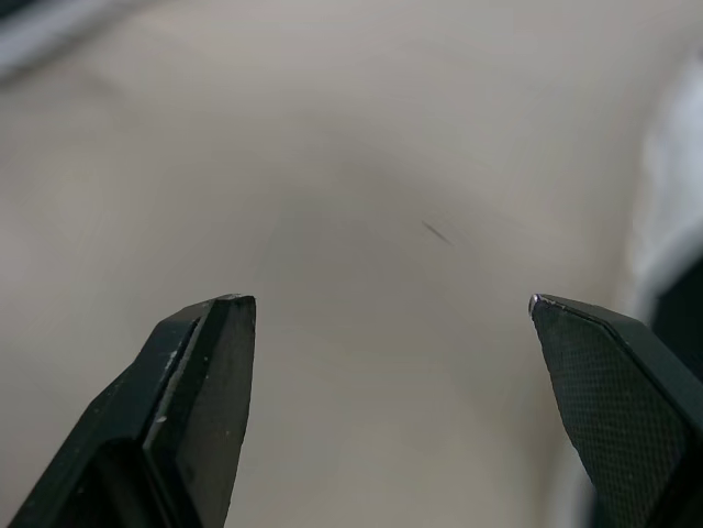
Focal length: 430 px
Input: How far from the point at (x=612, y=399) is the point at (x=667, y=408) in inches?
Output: ~0.5 inches
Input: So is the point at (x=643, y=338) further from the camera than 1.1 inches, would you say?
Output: yes
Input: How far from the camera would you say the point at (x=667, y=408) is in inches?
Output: ~2.3 inches
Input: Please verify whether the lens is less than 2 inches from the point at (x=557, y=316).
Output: no
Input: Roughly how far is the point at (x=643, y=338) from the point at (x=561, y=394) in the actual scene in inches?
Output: ~1.0 inches
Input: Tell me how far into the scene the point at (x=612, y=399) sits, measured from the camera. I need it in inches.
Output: ~2.8 inches
